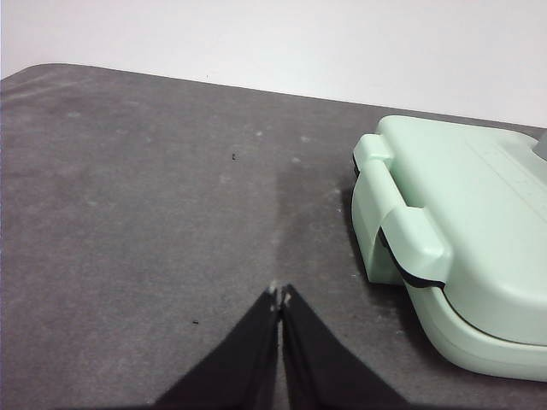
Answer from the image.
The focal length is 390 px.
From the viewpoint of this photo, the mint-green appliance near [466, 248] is 219 millimetres away.
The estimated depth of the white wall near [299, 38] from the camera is 652 millimetres.
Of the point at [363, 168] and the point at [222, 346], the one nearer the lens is the point at [222, 346].
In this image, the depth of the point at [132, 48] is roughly 656 millimetres.
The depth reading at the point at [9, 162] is 385 millimetres.
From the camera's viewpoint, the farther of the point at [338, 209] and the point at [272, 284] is the point at [338, 209].
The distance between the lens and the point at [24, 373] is 211 millimetres.
